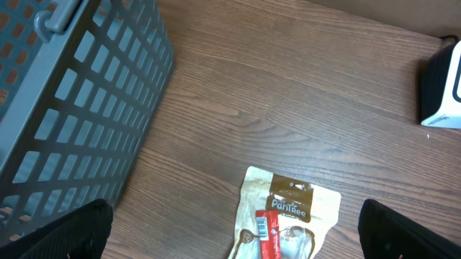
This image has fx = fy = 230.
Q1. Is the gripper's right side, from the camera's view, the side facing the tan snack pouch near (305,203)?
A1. yes

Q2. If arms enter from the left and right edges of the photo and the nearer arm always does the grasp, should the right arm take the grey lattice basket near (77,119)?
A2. no

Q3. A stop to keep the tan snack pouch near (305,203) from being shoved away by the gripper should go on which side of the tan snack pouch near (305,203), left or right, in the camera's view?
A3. right

